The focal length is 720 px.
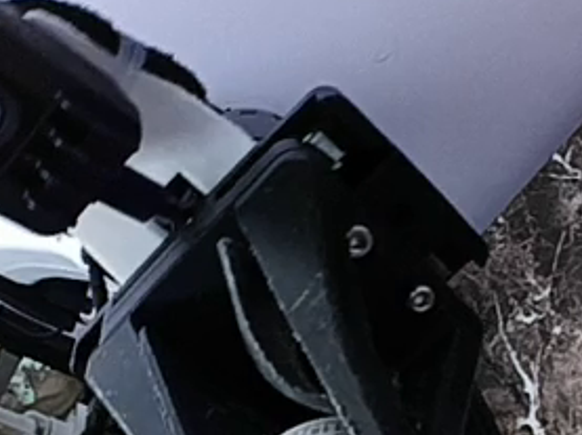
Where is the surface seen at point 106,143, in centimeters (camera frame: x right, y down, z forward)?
(-3.8, -1.5, 14.5)

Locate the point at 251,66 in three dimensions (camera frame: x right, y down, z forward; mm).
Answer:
(-37, -138, 649)

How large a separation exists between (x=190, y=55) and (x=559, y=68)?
1.199ft

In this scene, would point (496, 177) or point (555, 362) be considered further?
point (496, 177)

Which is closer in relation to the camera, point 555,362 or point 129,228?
point 129,228

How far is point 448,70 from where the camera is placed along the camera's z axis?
0.675 meters

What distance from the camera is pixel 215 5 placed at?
61.7 centimetres

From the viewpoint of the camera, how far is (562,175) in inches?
25.58

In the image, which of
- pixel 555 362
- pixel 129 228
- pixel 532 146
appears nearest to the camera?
pixel 129 228

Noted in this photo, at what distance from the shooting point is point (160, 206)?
174mm

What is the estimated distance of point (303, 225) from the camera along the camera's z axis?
5.43 inches

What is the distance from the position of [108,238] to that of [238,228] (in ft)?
0.139

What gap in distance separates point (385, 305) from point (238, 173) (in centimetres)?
4.8

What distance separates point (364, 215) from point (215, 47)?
512mm

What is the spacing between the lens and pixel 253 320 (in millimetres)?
154

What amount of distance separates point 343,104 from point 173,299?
0.197ft

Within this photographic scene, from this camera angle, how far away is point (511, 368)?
0.588 metres

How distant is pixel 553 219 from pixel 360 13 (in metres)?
0.258

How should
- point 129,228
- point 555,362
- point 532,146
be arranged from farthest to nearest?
point 532,146 > point 555,362 > point 129,228

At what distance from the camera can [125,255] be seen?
184 millimetres

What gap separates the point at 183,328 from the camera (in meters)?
0.164

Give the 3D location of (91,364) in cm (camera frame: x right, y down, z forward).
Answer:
(-4.7, 3.4, 16.2)
